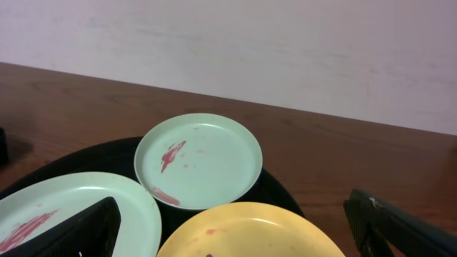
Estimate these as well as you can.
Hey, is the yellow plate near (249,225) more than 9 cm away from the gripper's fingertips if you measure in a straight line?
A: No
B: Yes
B
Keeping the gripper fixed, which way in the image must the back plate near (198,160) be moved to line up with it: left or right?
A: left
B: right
B
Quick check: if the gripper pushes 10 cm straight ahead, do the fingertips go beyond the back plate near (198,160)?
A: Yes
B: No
B
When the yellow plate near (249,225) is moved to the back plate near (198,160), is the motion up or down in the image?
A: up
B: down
A
